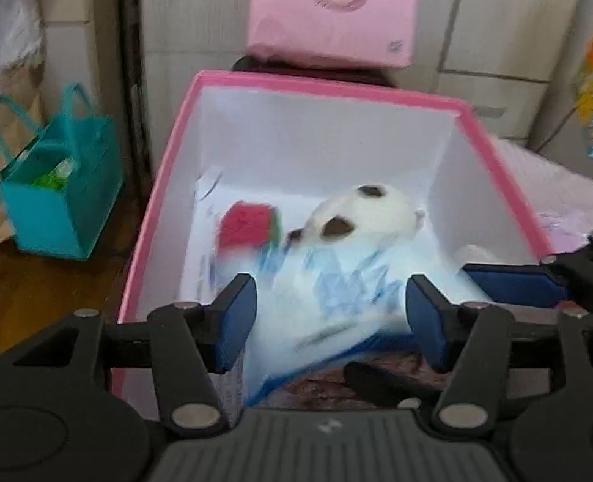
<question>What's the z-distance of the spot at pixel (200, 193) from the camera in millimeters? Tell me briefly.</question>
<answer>359 millimeters from the camera.</answer>
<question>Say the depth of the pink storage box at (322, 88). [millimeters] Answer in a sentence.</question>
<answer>It's 313 millimeters away.</answer>
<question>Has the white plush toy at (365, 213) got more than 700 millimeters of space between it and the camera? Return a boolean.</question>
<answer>false</answer>
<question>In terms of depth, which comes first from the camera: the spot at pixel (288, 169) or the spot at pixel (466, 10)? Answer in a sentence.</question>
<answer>Pretty sure it's the spot at pixel (288, 169).</answer>
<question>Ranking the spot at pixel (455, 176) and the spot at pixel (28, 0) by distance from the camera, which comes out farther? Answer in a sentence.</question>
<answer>The spot at pixel (28, 0) sits farther back.</answer>
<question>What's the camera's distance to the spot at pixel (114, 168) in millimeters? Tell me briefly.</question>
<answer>Estimated at 1040 millimeters.</answer>
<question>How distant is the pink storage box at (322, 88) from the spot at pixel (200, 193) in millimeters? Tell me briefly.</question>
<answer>About 128 millimeters apart.</answer>
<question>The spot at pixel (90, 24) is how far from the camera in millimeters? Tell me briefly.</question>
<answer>Roughly 960 millimeters.</answer>
